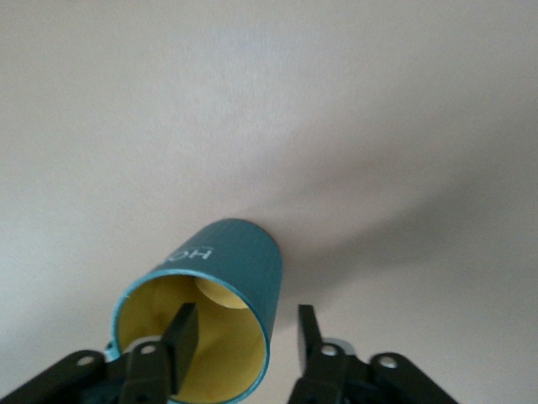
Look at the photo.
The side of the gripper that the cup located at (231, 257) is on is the left.
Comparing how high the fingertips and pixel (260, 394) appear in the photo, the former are higher.
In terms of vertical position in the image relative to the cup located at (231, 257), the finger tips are further down.
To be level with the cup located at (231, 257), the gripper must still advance 20mm.
